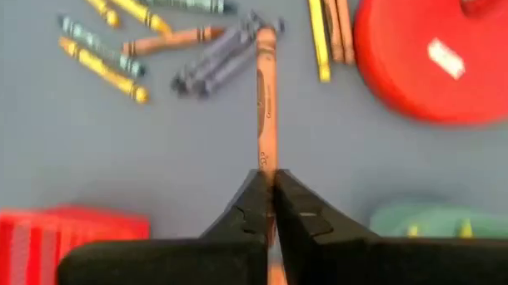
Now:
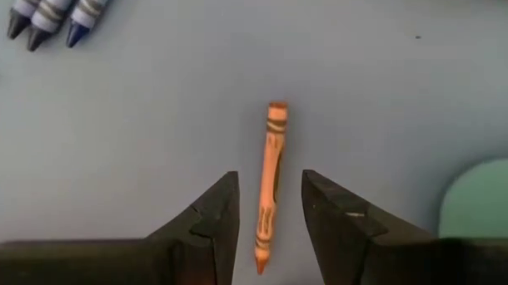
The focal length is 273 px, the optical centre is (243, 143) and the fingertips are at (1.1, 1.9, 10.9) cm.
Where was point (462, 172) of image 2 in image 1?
[383, 204]
